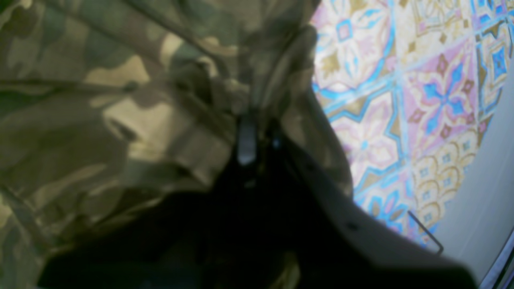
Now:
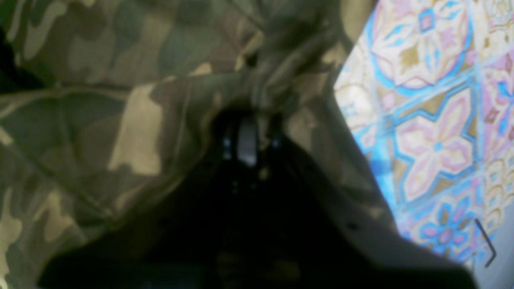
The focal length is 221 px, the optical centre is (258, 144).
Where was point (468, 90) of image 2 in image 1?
[389, 93]
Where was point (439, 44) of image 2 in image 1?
[357, 52]
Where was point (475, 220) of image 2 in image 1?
[408, 212]
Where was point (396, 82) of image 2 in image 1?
[320, 85]
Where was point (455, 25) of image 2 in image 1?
[374, 34]
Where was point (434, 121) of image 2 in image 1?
[359, 121]
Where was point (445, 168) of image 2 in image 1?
[372, 164]
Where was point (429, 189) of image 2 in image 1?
[359, 184]
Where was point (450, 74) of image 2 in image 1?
[370, 80]
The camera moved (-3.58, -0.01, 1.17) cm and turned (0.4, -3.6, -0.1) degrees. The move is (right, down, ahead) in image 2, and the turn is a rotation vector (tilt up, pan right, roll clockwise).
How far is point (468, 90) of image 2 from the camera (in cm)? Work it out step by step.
Same point in image 1: (389, 93)
Lens distortion: small
Without the rotation = (389, 93) rotated by (-0.4, 3.6, 0.1) degrees = (408, 93)
Shift in x = 408 - 468 = -60 px
Pixels from centre = 408 - 258 = 150 px
Depth = (focal length · move right - pixels from centre · move ahead) / shift = (221 · (-3.58) - 150 · 1.17) / (-60) = (-791.18 - 175.5) / (-60) = -966.68 / (-60) = 16.1 cm
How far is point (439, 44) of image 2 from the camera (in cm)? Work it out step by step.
Same point in image 1: (357, 52)
Lens distortion: small
Without the rotation = (357, 52) rotated by (-0.4, 3.6, 0.1) degrees = (374, 51)
Shift in x = 374 - 439 = -65 px
Pixels from centre = 374 - 258 = 116 px
Depth = (focal length · move right - pixels from centre · move ahead) / shift = (221 · (-3.58) - 116 · 1.17) / (-65) = (-791.18 - 135.72) / (-65) = -926.9 / (-65) = 14.3 cm
